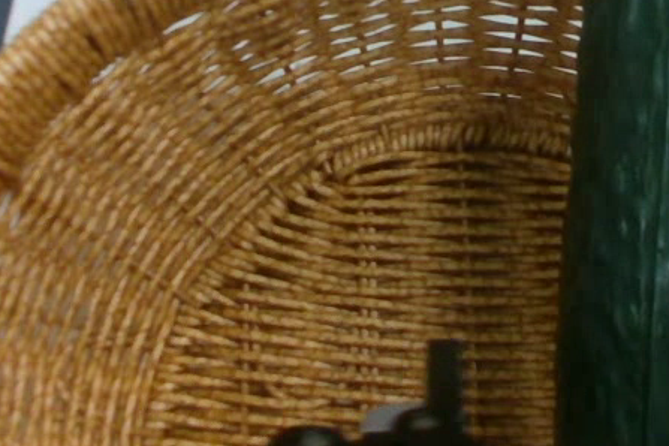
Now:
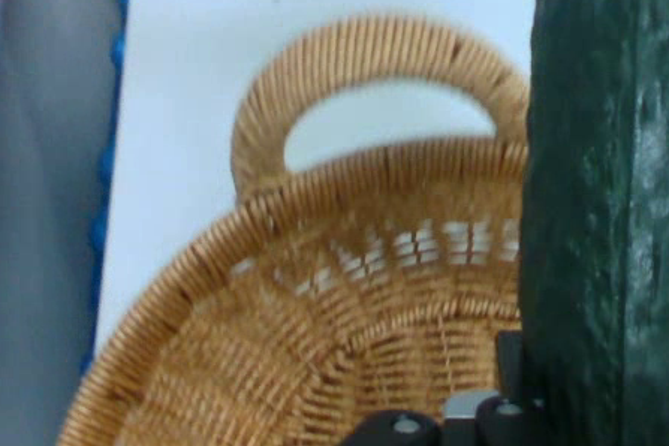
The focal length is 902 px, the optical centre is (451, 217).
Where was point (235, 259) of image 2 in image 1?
[177, 3]
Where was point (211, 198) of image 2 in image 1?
out of view
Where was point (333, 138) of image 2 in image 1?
out of view
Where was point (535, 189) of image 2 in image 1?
moved
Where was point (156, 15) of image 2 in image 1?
out of view
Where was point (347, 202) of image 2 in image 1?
out of view
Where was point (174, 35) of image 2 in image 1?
out of view
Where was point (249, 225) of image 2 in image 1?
out of view
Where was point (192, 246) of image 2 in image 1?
out of view
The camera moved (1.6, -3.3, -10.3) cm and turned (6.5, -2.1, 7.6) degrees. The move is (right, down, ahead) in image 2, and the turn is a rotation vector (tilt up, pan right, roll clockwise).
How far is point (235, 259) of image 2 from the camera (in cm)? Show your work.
Match in image 1: (177, 3)
Lens distortion: small
With the camera's turn undone = (177, 3) rotated by (-6.5, 2.1, -7.6) degrees = (199, 145)
Disparity in y = 145 - 259 = -114 px
Pixels from centre = 145 - 217 = -72 px
Depth = (focal length × move down - pixels from centre × move ahead) / disparity = (902 × (-3.3) - (-72) × (-10.3)) / (-114) = (-2976.6 - 741.6) / (-114) = -3718.2 / (-114) = 32.6 cm
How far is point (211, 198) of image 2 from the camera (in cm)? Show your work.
Match in image 1: out of view, so can't triangulate
Depth ≈ 41.9 cm
